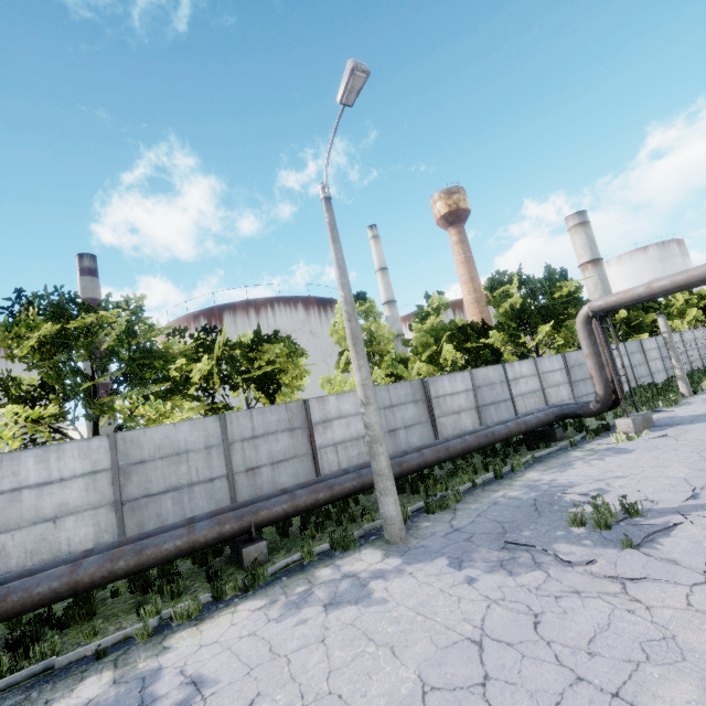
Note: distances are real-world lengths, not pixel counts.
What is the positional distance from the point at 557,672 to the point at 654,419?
15815 mm

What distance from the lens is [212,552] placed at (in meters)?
9.52

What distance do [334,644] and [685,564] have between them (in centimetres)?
513

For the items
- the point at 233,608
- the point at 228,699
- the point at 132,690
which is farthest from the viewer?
the point at 233,608

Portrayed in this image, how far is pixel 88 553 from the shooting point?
7527mm

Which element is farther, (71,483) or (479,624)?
(71,483)

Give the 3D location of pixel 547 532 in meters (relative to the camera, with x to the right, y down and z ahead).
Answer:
(3.77, 3.48, 6.84)

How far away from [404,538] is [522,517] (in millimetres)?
2676

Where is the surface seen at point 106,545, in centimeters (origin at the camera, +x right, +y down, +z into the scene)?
(-541, 422, 774)

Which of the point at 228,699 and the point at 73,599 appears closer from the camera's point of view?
the point at 228,699

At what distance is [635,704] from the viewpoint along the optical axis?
325 cm

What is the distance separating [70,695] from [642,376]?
34.1m

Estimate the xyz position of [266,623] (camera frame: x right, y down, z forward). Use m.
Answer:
(-1.42, 4.43, 5.77)

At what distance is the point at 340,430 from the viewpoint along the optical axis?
43.5 ft

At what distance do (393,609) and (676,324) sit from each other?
5129 cm

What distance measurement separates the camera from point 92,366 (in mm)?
11219

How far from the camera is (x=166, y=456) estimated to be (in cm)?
1021

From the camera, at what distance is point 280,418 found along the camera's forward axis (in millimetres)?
12102

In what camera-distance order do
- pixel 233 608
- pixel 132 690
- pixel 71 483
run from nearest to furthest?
pixel 132 690 → pixel 233 608 → pixel 71 483

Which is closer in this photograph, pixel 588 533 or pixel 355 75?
pixel 588 533

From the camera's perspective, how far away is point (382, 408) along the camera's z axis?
47.4ft

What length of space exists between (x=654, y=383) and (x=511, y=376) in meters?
16.0

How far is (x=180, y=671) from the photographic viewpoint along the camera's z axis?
16.5 feet
